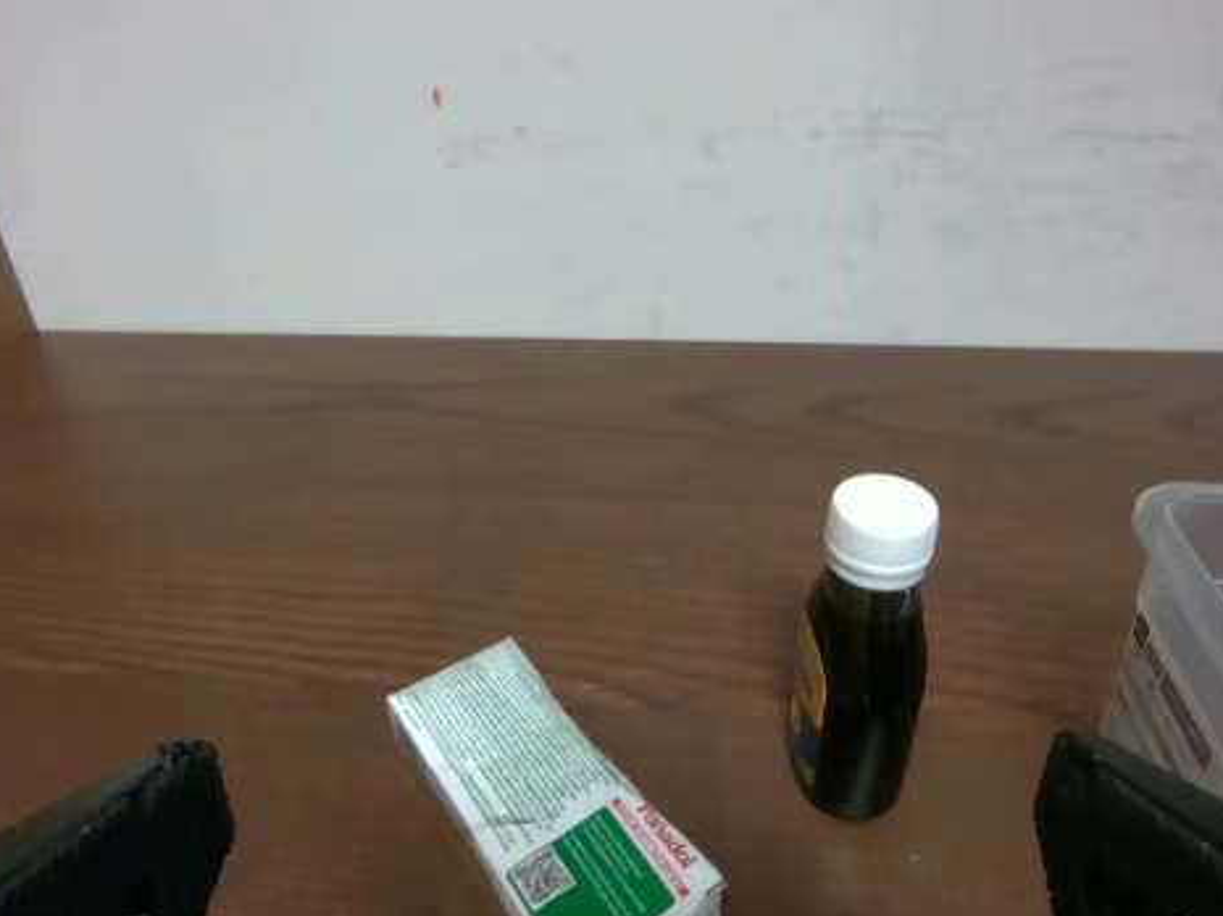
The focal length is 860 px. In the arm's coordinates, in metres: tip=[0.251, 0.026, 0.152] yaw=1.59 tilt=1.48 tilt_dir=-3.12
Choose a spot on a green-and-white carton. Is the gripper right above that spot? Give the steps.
Green-and-white carton: pixel (608, 883)
Going straight down, the gripper lands: below the picture
Error right in the picture ~ -0.002 m
Error up in the picture ~ 0.075 m
Picture right, in the arm's axes = (cos(yaw), sin(yaw)) = (cos(1.59), sin(1.59)) = (-0.019, 1.000)
Picture up, in the arm's axes = (-sin(yaw), cos(yaw)) = (-1.000, -0.019)
Move = error right * picture right + error up * picture up = -0.002 * (-0.019, 1.000) + 0.075 * (-1.000, -0.019) = (-0.075, -0.003) m
Goal = tip + move = (0.251, 0.026) + (-0.075, -0.003) = (0.176, 0.023) m
Length of the move = sqrt((-0.075)**2 + (-0.003)**2) = 0.075 m
Lined up (within 0.02 m)? 0.075 >= 0.02, so no
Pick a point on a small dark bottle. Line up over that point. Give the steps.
Small dark bottle: pixel (858, 661)
Going straight down, the gripper lands: below the picture
Error right in the picture ~ 0.070 m
Error up in the picture ~ 0.118 m
Picture right, in the arm's axes = (cos(yaw), sin(yaw)) = (cos(1.59), sin(1.59)) = (-0.019, 1.000)
Picture up, in the arm's axes = (-sin(yaw), cos(yaw)) = (-1.000, -0.019)
Move = error right * picture right + error up * picture up = 0.070 * (-0.019, 1.000) + 0.118 * (-1.000, -0.019) = (-0.119, 0.068) m
Goal = tip + move = (0.251, 0.026) + (-0.119, 0.068) = (0.132, 0.094) m
Length of the move = sqrt((-0.119)**2 + 0.068**2) = 0.137 m
Lined up before the move (within 0.02 m)? 0.137 >= 0.02, so no
